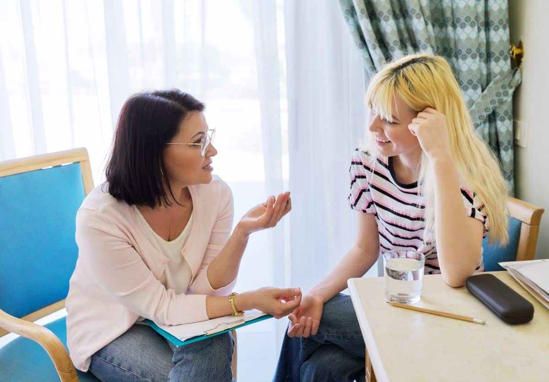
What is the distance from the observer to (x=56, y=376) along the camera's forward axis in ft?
4.12

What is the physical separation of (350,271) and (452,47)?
96cm

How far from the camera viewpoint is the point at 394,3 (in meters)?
1.80

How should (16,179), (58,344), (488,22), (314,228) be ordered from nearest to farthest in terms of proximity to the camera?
(58,344), (16,179), (488,22), (314,228)

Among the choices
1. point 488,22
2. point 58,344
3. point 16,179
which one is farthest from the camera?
point 488,22

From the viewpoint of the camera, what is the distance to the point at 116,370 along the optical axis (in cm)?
123

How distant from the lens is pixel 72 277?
1396mm

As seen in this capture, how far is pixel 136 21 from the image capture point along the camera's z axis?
1978 millimetres

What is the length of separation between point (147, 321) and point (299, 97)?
43.8 inches

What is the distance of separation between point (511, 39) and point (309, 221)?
1043 mm

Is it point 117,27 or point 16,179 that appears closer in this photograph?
point 16,179

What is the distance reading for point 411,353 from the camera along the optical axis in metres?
0.80

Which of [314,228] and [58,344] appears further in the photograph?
[314,228]

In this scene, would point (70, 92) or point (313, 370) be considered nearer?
point (313, 370)

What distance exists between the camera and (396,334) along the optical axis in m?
0.86

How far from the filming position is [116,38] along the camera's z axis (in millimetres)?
1985

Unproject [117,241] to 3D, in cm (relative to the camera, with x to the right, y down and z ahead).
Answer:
(-39, 13, 124)

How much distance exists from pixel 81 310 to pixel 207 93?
1.04 metres

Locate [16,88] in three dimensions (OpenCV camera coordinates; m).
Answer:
(-1.09, -0.43, 2.09)

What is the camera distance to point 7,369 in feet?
4.17

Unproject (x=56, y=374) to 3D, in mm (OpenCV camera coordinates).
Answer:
(-554, 468, 1261)

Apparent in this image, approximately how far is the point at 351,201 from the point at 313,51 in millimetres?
782

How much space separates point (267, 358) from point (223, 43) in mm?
1397
